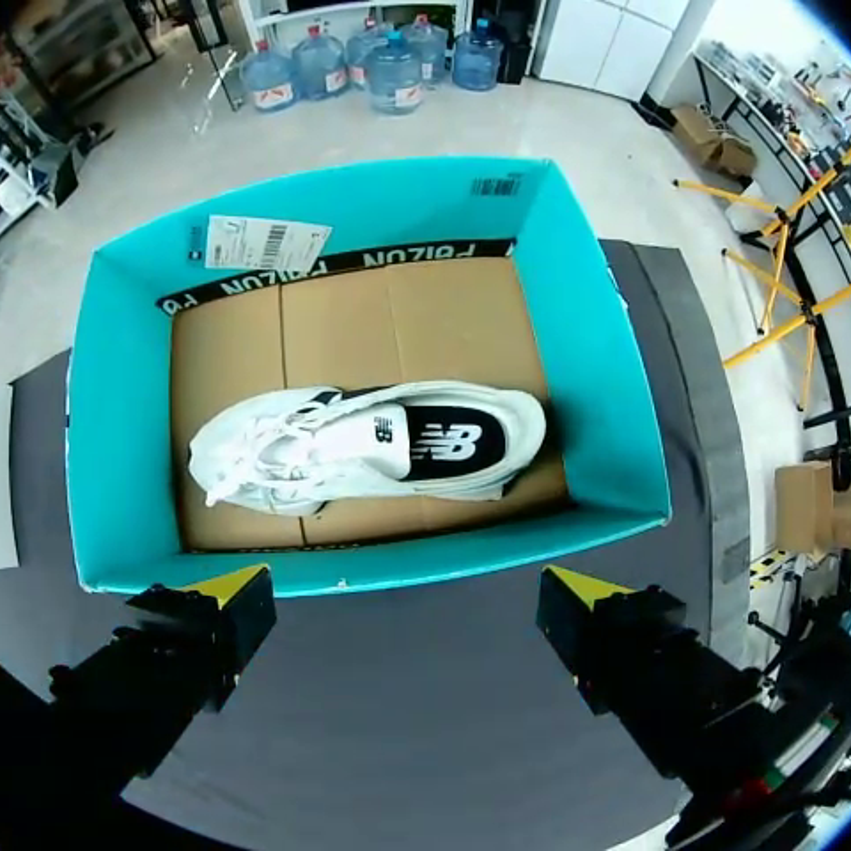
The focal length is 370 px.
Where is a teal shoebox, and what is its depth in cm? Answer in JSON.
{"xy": [438, 208], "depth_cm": 27.9}
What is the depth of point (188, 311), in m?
0.357
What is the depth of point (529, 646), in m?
0.317
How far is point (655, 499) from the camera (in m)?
0.197
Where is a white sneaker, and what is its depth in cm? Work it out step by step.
Position in the image: (284, 451)
Endpoints: (362, 390), (371, 496)
Apparent size = sqrt((371 - 362)**2 + (496 - 390)**2) = 106 px
Physical size ~ 7.3 cm
Distance = focal length * physical size / apparent size = 370 * 7.3 / 106 = 25.5 cm
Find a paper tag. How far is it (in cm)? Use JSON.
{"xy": [242, 243], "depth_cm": 27.8}
